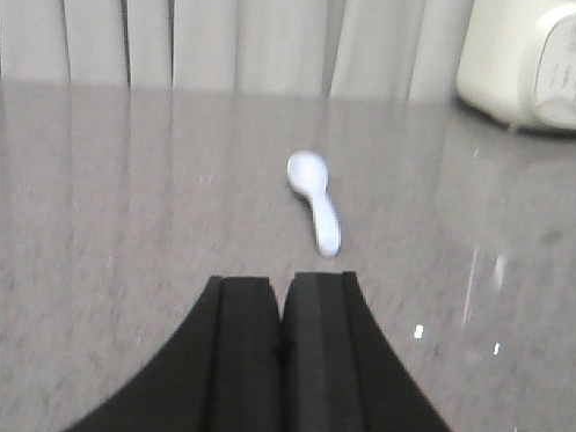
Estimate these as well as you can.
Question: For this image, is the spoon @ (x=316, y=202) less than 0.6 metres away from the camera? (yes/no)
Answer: Yes.

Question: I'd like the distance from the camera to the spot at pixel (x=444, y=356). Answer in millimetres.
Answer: 328 millimetres.

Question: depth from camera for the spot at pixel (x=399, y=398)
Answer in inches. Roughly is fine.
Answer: 3 inches.

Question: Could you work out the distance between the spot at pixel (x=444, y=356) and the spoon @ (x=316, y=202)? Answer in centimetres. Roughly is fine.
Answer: 17 centimetres.

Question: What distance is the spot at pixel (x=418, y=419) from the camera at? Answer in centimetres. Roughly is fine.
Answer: 8 centimetres.

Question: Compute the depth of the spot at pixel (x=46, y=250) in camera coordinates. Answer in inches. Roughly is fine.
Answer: 16 inches.

